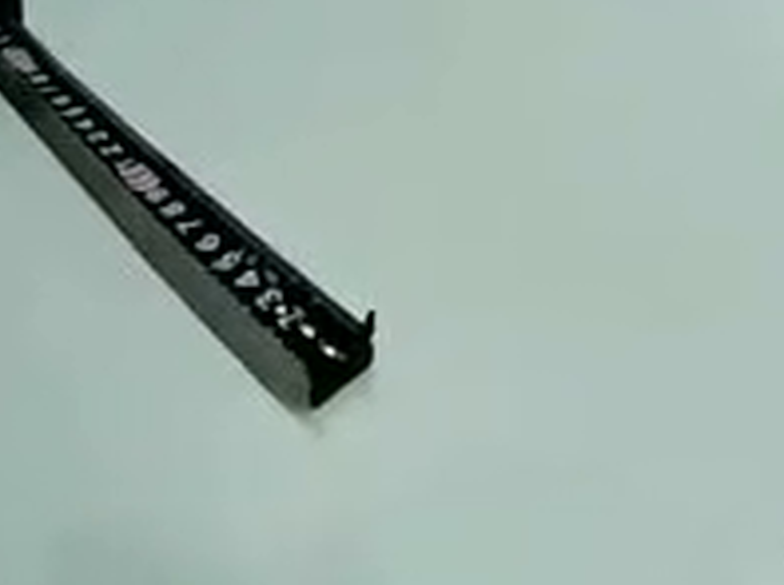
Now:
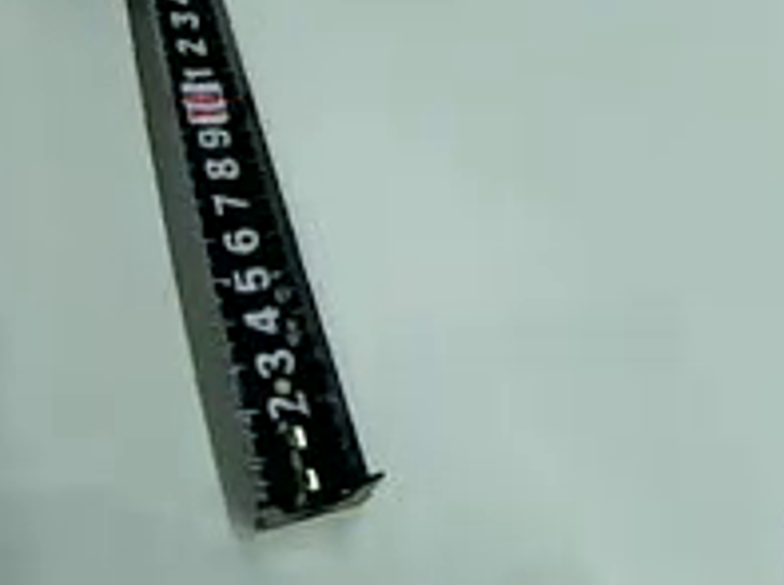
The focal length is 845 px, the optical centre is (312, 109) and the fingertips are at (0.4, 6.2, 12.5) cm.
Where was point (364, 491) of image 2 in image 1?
[369, 345]
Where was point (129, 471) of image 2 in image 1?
[187, 456]
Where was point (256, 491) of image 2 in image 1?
[298, 372]
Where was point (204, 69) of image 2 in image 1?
[130, 160]
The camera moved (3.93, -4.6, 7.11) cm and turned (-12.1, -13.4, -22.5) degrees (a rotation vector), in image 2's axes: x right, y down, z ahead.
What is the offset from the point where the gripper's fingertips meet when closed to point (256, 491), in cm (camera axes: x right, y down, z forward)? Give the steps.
Match in image 1: (298, 372)
Lens distortion: noticeable, but triangulation still works here
Corrected for the turn = (298, 372) rotated by (12.1, 13.4, 22.5) degrees = (427, 205)
Shift in y = 205 - 491 = -286 px
Pixels from centre = 205 - 109 = 96 px
Depth = (focal length * move down - pixels from centre * move ahead) / shift = (845 * (-4.6) - 96 * 7.11) / (-286) = (-3887 - 682.56) / (-286) = -4569.56 / (-286) = 16.0 cm
Right of the camera ≈ -1.1 cm
Down from the camera ≈ 7.8 cm
From the fingertips = (right, down, depth) - fingertips = (-1.1, 7.8, 16.0) - (0.4, 6.2, 12.5) = (-1.5, 1.6, 3.5) cm
Between the fingers? no
